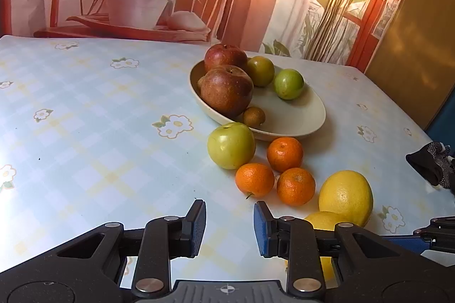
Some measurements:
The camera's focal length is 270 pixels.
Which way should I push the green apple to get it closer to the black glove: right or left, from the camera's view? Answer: Right.
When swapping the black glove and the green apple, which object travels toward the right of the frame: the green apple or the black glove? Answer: The green apple.
